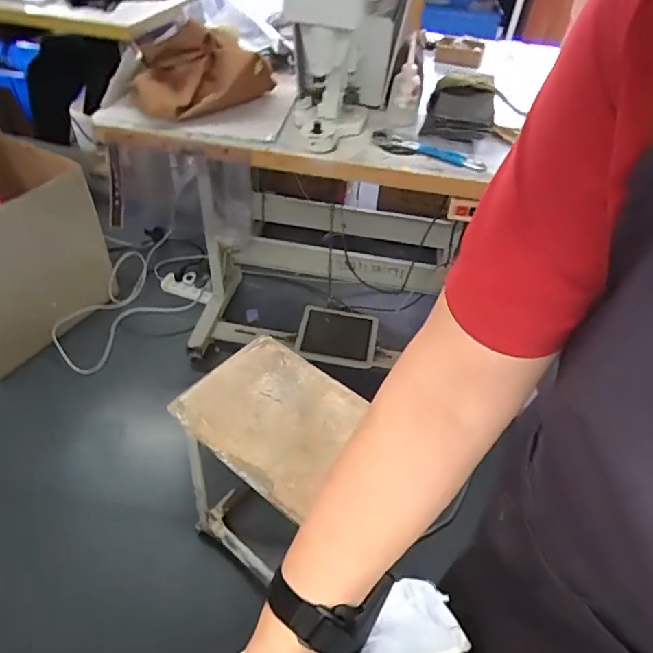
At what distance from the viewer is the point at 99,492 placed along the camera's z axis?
1.378 m

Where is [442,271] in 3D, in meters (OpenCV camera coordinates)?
(0.372, -0.177, 1.560)

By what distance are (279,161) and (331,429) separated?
530mm

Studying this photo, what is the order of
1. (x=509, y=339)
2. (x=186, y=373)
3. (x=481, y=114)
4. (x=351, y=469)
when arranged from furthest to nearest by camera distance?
(x=186, y=373) > (x=481, y=114) > (x=351, y=469) > (x=509, y=339)

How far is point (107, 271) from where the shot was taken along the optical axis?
1.588 meters

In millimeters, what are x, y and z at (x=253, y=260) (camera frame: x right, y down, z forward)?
(-240, -217, 1598)

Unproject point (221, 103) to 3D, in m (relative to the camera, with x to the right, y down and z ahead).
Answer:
(-0.225, -0.477, 1.038)

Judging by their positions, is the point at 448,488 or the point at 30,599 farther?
the point at 30,599

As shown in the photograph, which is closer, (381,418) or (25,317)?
(381,418)

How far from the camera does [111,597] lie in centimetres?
129.0

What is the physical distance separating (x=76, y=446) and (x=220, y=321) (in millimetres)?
547

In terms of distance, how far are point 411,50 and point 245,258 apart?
82.0 centimetres

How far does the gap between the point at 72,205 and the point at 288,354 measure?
2.983ft

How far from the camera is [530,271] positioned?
0.816 ft

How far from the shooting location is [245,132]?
106.5 cm

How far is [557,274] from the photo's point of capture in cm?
24.4

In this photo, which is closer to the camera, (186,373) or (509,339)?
(509,339)

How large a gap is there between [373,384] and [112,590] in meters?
0.890

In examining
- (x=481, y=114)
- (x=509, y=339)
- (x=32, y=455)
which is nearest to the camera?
(x=509, y=339)

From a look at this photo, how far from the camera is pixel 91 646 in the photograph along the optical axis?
1222 millimetres

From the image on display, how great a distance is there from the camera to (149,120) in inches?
38.25

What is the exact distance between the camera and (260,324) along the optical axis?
162.5 cm

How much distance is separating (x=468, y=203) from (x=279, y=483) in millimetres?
645
